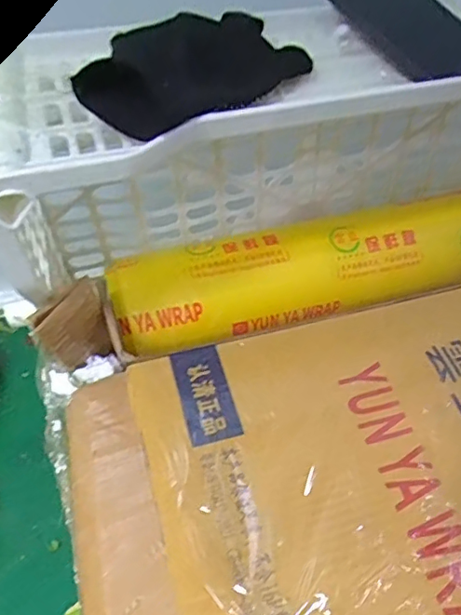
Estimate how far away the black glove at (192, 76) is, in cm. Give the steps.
Edge pixels: (97, 117), (299, 47)
True span ≈ 14.1 cm
Span in pixels = √((299 − 97)² + (117 − 47)²) = 214 px
Focal length ≈ 540 px
Distance = focal length × true span ÷ span in pixels = 540 × 14.1 ÷ 214 = 35.6 cm
